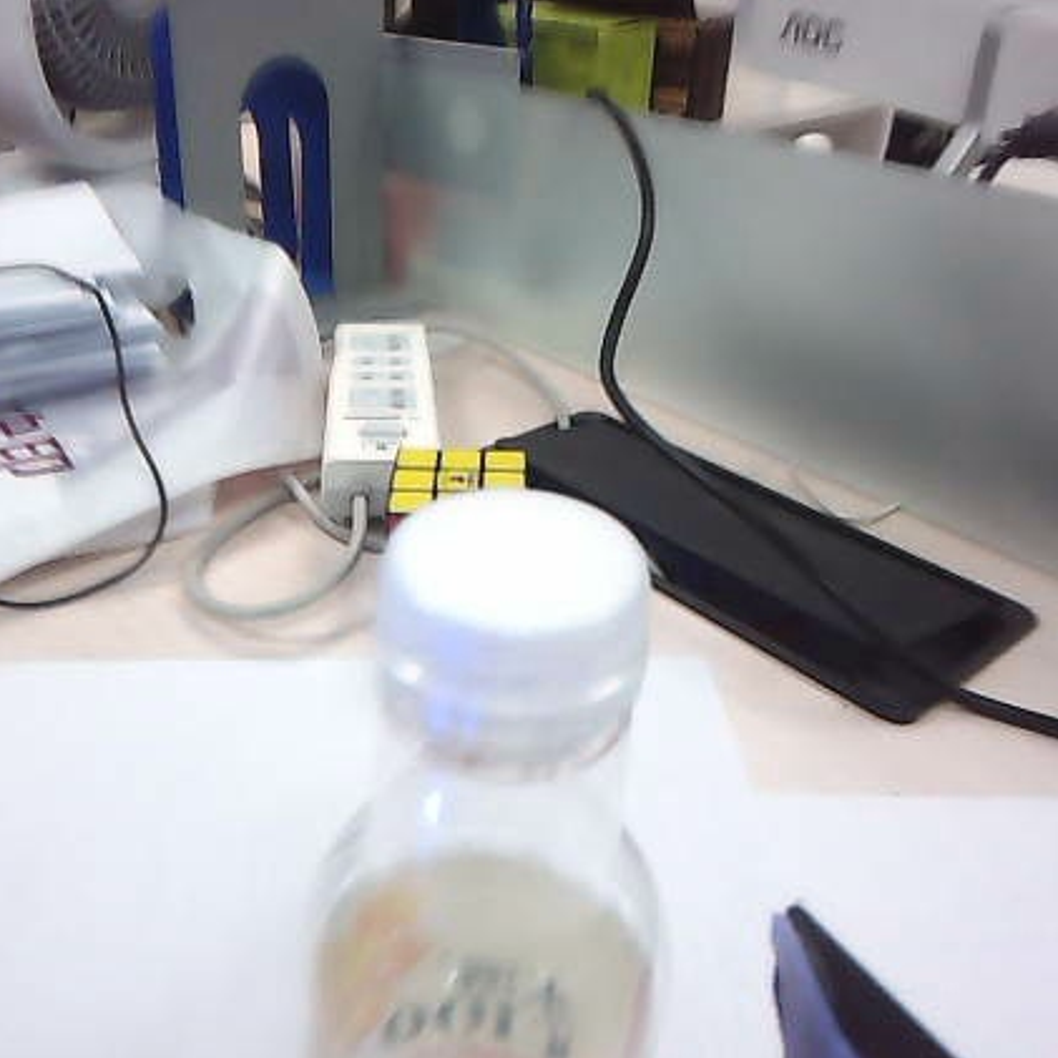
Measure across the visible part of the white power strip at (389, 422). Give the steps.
Actual size ≈ 5.4 cm
Edge pixels: (326, 419), (434, 425)
Size in the image = √((434 − 326)² + (425 − 419)²) = 108 px
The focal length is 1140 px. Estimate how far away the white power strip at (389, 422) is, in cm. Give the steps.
Depth = focal length × actual size ÷ size in the image = 1140 × 5.4 ÷ 108 = 57.0 cm
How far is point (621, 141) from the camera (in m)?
0.639
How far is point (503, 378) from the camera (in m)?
0.712
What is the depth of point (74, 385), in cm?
59.8
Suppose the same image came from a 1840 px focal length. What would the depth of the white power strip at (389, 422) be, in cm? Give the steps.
Depth = focal length × actual size ÷ size in the image = 1840 × 5.4 ÷ 108 = 92.0 cm
